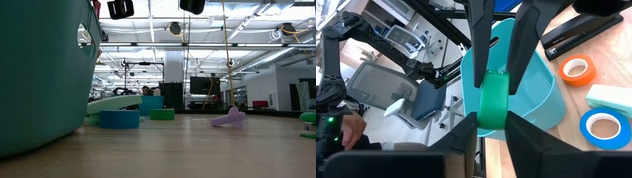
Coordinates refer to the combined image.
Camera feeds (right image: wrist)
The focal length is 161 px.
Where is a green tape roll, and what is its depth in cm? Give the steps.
Location: (492, 107)
Edges: (490, 129), (497, 71)
Apparent span = sqrt((497 - 490)^2 + (129 - 71)^2) = 58 px
Actual span ≈ 3.6 cm
Depth = focal length * actual span / apparent span = 161 * 3.6 / 58 = 10.0 cm
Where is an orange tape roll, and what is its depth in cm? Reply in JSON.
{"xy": [577, 69], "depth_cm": 33.8}
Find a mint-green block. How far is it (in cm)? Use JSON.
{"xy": [610, 94], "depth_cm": 24.4}
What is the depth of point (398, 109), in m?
1.193
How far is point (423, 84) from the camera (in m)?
1.690
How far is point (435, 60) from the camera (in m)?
3.149
